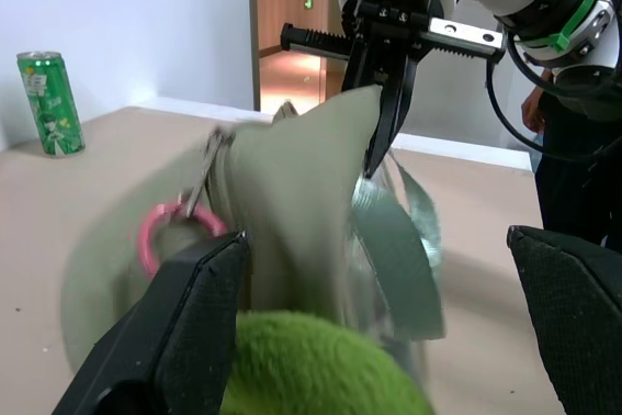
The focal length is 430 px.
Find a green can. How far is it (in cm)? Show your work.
Position in the image: (42, 68)
Opposite edges: (38, 52), (64, 155)
Size in pixels = √((64 − 38)² + (155 − 52)²) = 106 px
True size ≈ 13.9 cm
Depth = focal length × true size ÷ size in pixels = 430 × 13.9 ÷ 106 = 56.4 cm
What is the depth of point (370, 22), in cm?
22.4
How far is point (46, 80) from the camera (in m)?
0.57
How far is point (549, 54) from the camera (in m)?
0.31
